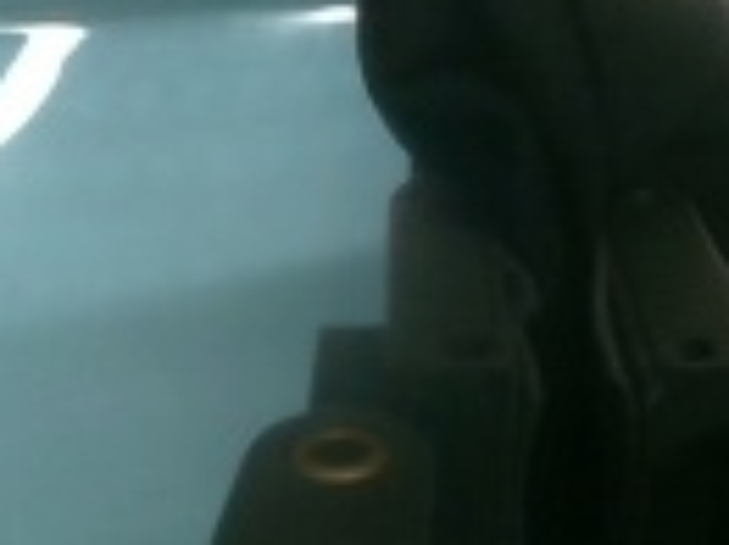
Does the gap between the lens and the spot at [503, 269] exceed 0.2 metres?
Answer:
No
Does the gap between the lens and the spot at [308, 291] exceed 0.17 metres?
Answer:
Yes
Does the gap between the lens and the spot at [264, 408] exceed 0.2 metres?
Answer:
Yes
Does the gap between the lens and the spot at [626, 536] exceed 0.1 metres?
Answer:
No
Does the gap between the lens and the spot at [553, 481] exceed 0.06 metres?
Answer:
Yes
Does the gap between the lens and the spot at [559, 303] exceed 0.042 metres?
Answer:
Yes
